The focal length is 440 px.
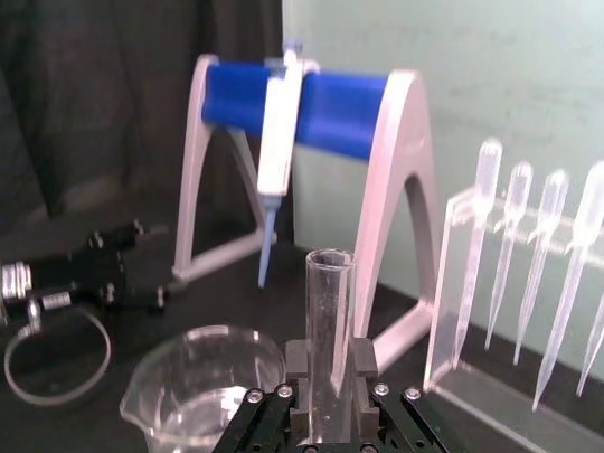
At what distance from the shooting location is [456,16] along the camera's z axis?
0.671 m

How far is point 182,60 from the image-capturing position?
0.819 meters

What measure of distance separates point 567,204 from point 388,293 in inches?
13.13

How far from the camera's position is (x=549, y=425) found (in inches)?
14.66

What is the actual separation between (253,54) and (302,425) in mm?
844

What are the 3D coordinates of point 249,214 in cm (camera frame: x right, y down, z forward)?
(-12.2, -2.9, 102.7)

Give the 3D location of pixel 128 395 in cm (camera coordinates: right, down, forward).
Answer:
(-10.2, 9.9, 26.0)

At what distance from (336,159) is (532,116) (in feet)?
1.325

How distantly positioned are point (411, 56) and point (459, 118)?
13.5 centimetres

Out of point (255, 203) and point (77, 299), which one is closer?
point (77, 299)

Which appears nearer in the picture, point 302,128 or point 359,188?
point 302,128

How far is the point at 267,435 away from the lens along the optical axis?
0.119 meters

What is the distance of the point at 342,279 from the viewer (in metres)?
0.140

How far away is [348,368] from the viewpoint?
0.148m

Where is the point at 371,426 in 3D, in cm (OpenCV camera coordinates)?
(2.1, 5.9, 13.2)

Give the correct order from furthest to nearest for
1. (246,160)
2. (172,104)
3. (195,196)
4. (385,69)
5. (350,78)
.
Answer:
(172,104), (385,69), (246,160), (195,196), (350,78)

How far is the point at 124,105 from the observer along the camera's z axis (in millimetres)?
789

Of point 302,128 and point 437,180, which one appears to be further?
point 437,180

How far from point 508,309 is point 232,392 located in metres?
0.625

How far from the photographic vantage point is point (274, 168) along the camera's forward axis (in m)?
0.408

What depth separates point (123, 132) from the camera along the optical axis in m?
0.807

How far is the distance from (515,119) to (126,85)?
0.657 m

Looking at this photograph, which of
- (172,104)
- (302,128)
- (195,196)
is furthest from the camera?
(172,104)
